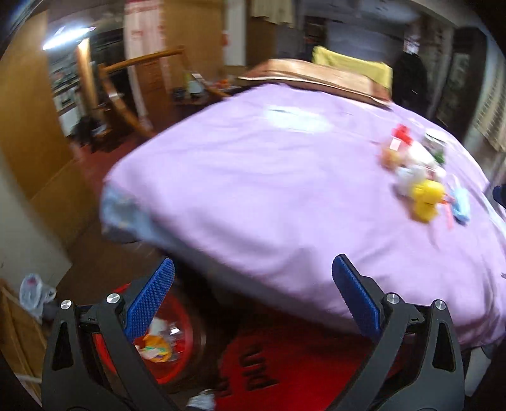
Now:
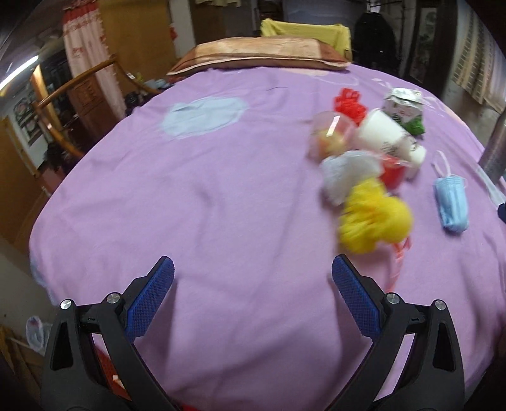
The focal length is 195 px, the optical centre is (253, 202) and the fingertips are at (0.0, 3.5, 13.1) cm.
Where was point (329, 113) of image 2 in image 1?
[392, 138]
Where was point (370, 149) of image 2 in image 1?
[419, 165]
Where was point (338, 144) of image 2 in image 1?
[401, 158]
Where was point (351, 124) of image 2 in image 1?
[406, 147]
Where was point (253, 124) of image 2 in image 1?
[339, 135]
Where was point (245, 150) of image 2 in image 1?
[340, 150]
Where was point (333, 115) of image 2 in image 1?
[396, 139]
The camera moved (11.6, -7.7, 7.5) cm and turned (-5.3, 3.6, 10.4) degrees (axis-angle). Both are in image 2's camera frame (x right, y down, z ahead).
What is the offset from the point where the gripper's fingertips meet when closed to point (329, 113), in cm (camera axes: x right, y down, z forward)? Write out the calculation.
Same point in image 1: (392, 138)
Lens distortion: too large to triangulate
Estimated depth ≈ 18.2 cm
Right of the camera ≈ 8.1 cm
Down from the camera ≈ -9.5 cm
From the fingertips = (right, down, depth) − fingertips = (8.1, -9.5, 18.2) − (0.0, 3.5, 13.1) = (8.1, -13.0, 5.1) cm
Between the fingers? no
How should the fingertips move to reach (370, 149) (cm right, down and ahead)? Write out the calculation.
Same point in image 1: (419, 165)
Lens distortion: too large to triangulate
Estimated depth ≈ 18.4 cm
Right of the camera ≈ 13.1 cm
Down from the camera ≈ -6.0 cm
From the fingertips = (right, down, depth) − fingertips = (13.1, -6.0, 18.4) − (0.0, 3.5, 13.1) = (13.1, -9.5, 5.3) cm
Between the fingers? no
